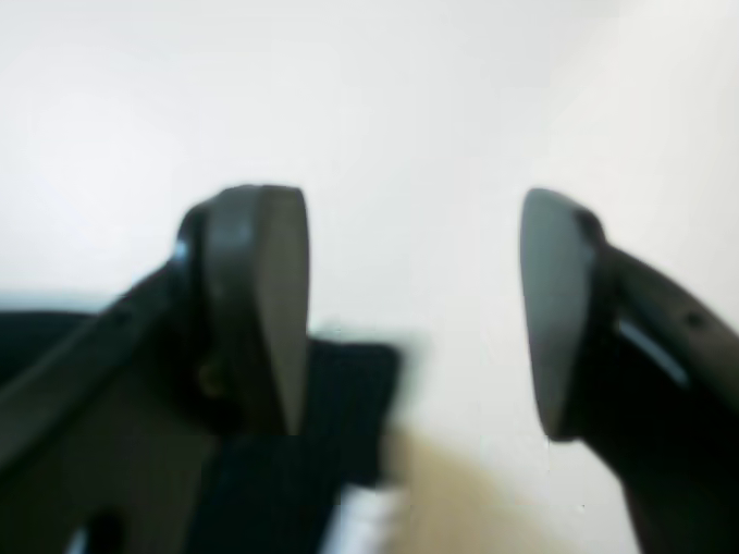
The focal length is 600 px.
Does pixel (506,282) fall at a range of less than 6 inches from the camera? no
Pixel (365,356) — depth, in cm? 23.4 centimetres
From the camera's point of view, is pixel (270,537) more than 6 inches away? yes
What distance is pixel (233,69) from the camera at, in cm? 25.9 centimetres
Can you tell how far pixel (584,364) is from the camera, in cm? 8.5 centimetres
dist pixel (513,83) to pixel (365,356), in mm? 141 millimetres
